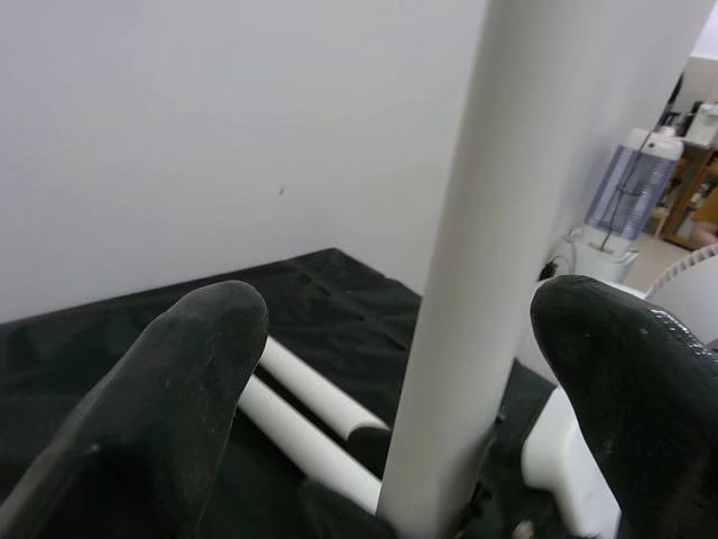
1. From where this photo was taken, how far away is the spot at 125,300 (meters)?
0.525 meters
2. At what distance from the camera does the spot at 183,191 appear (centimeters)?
53.1 centimeters
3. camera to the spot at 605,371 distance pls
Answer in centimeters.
7.7 centimeters
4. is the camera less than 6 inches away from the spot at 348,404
No
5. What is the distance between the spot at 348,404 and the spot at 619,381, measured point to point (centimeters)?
34.0 centimeters
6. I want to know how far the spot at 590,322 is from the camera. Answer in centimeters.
8.3 centimeters
